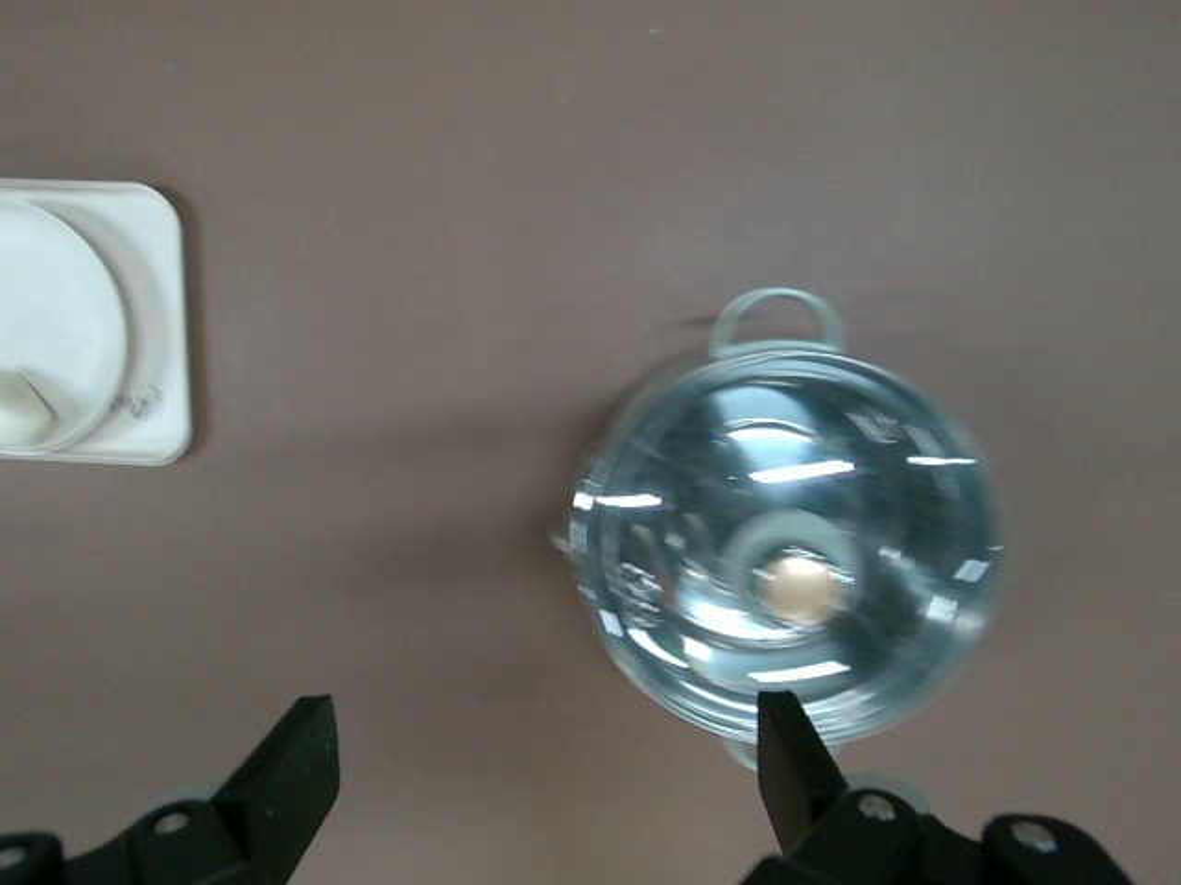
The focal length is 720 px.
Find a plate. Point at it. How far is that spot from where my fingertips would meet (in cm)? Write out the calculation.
Where the fingertips would meet: pixel (548, 705), depth ≈ 16.4 cm
Plate: pixel (63, 321), depth ≈ 57.6 cm
Forward = object depth - fingertip depth = 57.6 - 16.4 = 41.2 cm
Right of the fingertips ≈ -42.2 cm
Down from the fingertips ≈ -16.1 cm
Distance = √(forward² + right² + down²) = √(41.2² + (-42.2)² + (-16.1)²) = 61.1 cm
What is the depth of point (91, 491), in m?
0.60
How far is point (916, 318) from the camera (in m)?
0.52
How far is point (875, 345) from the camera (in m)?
0.52
